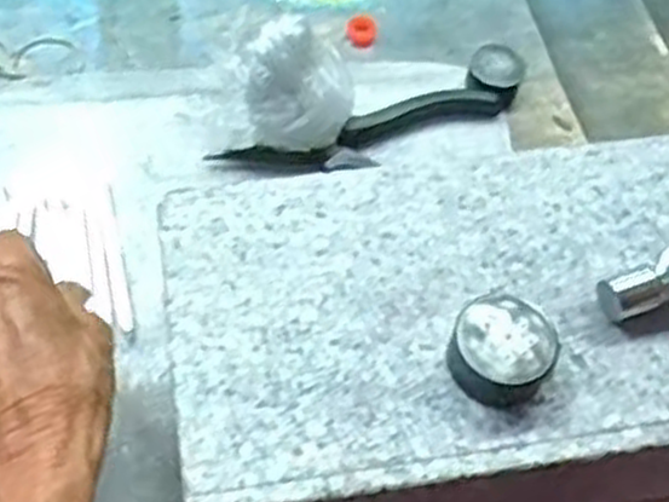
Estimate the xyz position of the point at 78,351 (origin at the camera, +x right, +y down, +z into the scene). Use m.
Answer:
(-0.095, 0.037, 0.357)

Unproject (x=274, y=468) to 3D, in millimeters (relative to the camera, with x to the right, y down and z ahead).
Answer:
(-22, 78, 345)

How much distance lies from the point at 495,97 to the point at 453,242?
0.535 feet

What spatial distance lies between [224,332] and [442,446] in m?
0.094

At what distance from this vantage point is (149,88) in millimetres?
538

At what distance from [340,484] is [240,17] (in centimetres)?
32.3

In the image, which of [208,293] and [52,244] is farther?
[52,244]

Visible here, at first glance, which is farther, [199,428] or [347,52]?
[347,52]

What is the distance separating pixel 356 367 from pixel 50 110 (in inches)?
10.06

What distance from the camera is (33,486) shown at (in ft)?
1.058

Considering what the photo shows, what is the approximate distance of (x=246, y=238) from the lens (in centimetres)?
39.7

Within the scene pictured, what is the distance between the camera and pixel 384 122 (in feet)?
1.715

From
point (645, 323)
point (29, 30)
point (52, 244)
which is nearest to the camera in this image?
point (645, 323)

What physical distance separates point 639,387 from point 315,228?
0.143 meters

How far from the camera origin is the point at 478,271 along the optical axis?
0.394 m

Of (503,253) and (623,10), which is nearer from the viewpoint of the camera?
(503,253)

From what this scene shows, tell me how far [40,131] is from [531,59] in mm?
281

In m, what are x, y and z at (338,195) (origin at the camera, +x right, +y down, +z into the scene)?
(0.002, -0.024, 0.411)

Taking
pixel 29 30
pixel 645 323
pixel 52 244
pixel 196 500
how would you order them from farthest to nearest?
pixel 29 30
pixel 52 244
pixel 645 323
pixel 196 500

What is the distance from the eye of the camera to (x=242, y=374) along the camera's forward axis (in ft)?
1.194

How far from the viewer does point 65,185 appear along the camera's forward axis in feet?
1.630

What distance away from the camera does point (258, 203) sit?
0.407m

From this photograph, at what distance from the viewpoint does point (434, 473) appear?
34.8 centimetres
